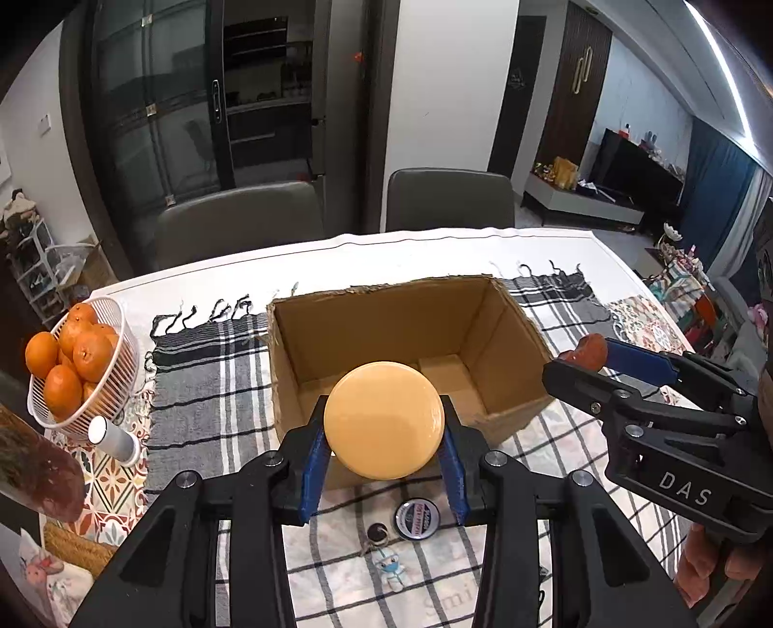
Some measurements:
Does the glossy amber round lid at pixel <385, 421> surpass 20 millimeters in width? Yep.
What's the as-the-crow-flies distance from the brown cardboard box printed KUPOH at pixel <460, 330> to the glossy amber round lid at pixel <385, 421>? Roughly 290 millimeters in a straight line.
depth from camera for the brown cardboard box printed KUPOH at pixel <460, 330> Estimated at 360 millimeters.
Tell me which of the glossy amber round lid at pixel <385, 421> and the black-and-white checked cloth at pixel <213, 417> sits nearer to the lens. I'd say the glossy amber round lid.
